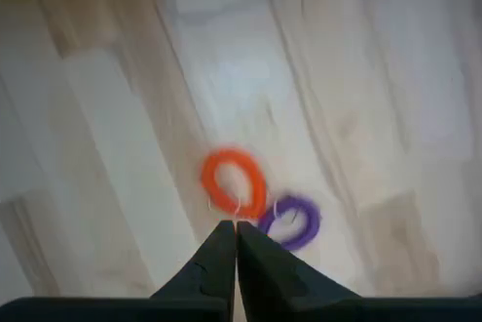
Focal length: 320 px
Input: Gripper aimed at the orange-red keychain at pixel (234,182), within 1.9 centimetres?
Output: no
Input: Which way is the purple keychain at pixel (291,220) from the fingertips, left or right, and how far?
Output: right by 6 centimetres
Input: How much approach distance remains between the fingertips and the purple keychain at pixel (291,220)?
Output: 12 centimetres
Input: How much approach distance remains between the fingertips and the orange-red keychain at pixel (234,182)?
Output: 13 centimetres
